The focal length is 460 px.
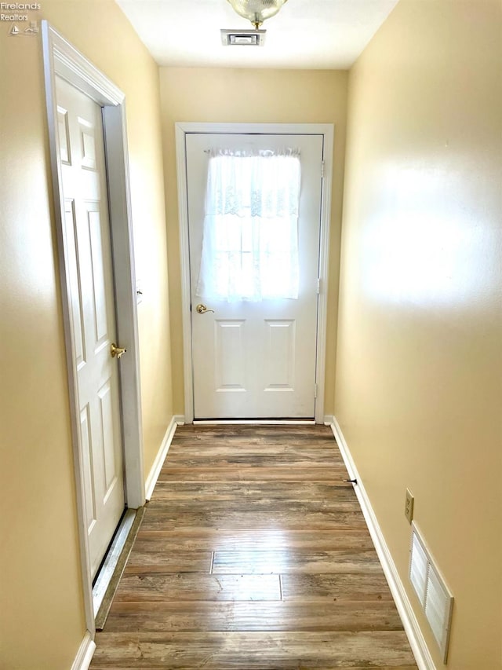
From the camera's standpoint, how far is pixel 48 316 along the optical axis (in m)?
1.31

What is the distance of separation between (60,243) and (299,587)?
166 cm

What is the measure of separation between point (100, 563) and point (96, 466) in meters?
0.46

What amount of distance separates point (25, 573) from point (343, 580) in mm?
1347

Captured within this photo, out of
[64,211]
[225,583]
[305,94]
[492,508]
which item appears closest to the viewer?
[492,508]

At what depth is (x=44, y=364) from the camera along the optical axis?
129cm

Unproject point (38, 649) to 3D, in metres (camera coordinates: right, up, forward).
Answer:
(-0.58, -0.86, 1.24)

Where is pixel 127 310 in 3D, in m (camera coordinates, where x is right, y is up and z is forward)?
(-0.61, 0.12, 2.24)

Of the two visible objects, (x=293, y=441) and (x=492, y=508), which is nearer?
(x=492, y=508)

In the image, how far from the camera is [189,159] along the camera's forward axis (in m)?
3.04

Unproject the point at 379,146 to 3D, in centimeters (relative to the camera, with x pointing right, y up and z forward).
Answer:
(63, 93, 224)

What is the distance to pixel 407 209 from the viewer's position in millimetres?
1804

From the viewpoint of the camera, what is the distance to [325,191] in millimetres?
3107

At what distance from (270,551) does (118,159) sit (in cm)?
195

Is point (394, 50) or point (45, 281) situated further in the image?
point (394, 50)

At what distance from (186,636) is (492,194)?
1.80 metres

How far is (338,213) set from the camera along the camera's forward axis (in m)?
3.14

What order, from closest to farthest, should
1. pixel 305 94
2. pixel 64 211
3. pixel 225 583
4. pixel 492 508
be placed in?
1. pixel 492 508
2. pixel 64 211
3. pixel 225 583
4. pixel 305 94

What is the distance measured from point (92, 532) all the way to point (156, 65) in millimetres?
2681

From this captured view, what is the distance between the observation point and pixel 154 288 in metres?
2.79

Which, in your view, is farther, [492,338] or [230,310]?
[230,310]

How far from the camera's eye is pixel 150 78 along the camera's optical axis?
2682 mm

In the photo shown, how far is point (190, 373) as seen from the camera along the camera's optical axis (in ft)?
11.1
